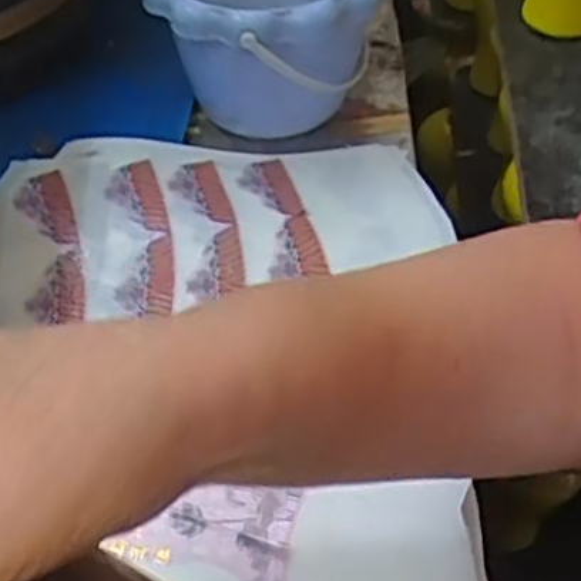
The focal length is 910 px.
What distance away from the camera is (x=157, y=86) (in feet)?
2.12

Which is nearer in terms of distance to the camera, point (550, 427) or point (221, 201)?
point (550, 427)

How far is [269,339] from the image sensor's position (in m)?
0.22

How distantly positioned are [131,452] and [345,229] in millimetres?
406

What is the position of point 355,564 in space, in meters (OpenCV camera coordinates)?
(0.030, 0.126, 0.418)

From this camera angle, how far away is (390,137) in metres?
0.64

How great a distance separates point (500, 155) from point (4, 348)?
40.41 inches

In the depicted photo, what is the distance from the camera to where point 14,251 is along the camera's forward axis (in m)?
0.56

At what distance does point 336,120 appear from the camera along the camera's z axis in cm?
65.7

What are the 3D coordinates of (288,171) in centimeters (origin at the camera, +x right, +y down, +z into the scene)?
(-0.2, -7.9, 60.7)

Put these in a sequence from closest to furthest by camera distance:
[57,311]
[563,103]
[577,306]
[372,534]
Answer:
[577,306], [372,534], [57,311], [563,103]

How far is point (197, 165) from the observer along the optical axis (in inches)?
23.57

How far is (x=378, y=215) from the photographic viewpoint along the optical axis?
595mm

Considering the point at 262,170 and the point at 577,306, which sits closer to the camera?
the point at 577,306

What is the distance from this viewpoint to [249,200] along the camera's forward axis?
23.03 inches

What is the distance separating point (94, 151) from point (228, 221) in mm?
110

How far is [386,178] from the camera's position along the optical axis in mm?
609

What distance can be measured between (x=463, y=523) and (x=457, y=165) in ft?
2.69

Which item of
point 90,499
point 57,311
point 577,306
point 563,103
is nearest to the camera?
point 90,499

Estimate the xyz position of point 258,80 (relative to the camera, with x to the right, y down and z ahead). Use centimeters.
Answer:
(-2.0, -13.1, 57.2)

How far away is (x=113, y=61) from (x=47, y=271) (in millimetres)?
207

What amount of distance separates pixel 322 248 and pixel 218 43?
13.9cm

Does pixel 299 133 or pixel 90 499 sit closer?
pixel 90 499
